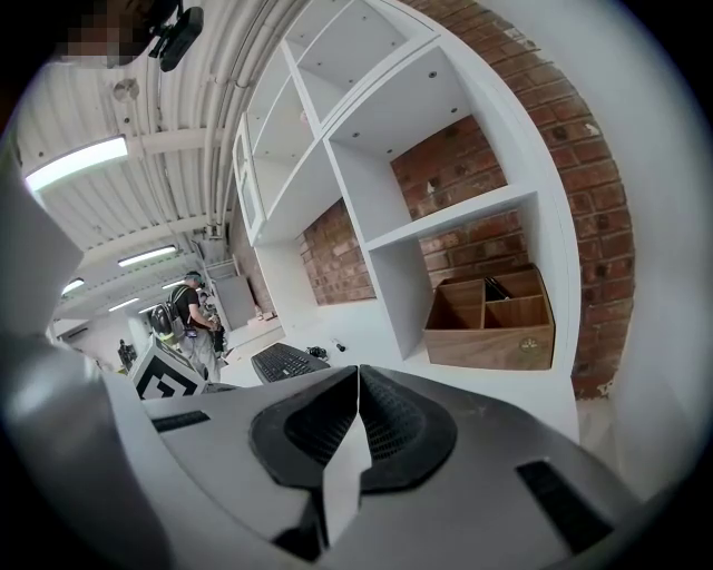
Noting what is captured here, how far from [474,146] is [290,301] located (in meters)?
1.008

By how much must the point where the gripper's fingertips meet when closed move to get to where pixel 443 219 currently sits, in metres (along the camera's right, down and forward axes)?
(0.118, -0.136, 0.089)

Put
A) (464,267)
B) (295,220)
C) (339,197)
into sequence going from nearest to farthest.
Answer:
(464,267)
(339,197)
(295,220)

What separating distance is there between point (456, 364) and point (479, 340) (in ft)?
0.218

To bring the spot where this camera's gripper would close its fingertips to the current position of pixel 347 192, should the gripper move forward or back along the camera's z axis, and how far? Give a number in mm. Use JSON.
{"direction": "forward", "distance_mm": 181}

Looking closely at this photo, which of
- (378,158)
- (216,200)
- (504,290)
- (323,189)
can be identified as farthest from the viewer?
(216,200)

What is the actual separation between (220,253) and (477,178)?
4792 mm

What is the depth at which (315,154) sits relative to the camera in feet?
1.073

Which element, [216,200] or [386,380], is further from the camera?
[216,200]

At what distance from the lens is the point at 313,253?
993 mm

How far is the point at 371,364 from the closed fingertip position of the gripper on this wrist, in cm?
29.7

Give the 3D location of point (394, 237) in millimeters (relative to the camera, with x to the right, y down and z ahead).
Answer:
(58, -73, 253)

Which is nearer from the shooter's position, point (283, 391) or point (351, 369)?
point (283, 391)

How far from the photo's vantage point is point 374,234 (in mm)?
315

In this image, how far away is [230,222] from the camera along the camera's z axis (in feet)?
9.379

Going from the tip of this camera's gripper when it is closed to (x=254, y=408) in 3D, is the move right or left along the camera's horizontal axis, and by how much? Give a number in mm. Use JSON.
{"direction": "left", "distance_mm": 34}

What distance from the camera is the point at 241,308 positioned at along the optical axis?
2465 millimetres

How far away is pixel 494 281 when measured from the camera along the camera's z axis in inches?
9.83

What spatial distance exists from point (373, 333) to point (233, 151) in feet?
4.189

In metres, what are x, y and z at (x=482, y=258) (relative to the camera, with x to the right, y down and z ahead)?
(0.358, -0.073, 0.414)

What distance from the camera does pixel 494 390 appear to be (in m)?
0.174

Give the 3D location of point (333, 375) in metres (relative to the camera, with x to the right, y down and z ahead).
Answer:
(-0.014, 0.053, 0.089)

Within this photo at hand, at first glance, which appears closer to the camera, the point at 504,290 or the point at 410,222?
the point at 504,290

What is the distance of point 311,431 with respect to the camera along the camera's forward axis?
0.061 metres

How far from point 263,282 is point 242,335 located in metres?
0.787

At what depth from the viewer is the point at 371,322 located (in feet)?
2.089

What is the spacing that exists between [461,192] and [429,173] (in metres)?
0.116
